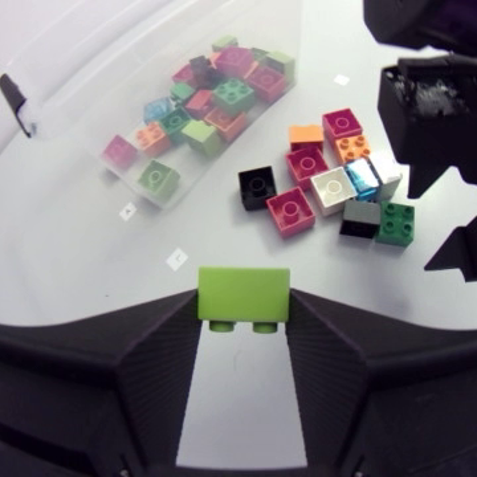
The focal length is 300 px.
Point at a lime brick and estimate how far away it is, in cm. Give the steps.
Pixel: (243, 284)
Opposite edges: (242, 320), (243, 267)
Size in pixels = sqrt((243 - 242)^2 + (320 - 267)^2) = 53 px
Actual size: about 1.9 cm
Distance from the camera = focal length * actual size / size in pixels = 300 * 1.9 / 53 = 10.8 cm
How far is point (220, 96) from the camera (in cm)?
24.8
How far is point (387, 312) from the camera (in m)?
0.217
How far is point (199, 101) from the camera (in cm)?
22.9
